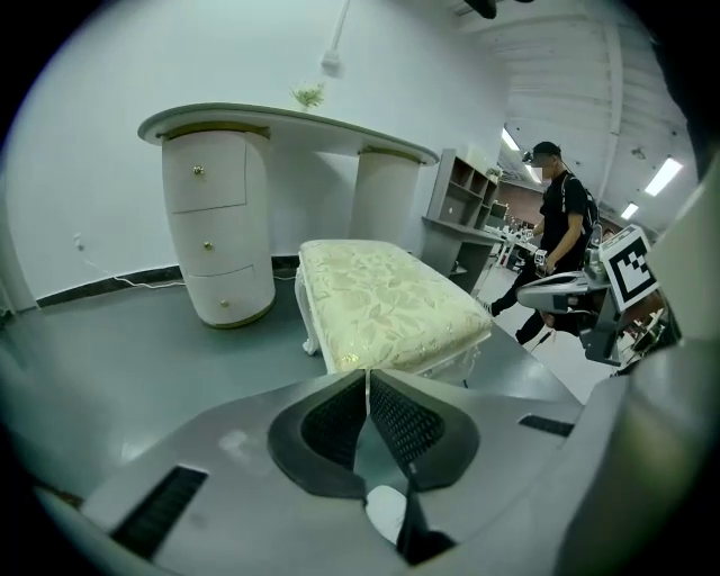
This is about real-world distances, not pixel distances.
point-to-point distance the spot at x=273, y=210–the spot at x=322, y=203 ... 28.7 cm
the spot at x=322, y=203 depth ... 94.9 cm
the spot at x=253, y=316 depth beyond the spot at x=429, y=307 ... 41.2 cm
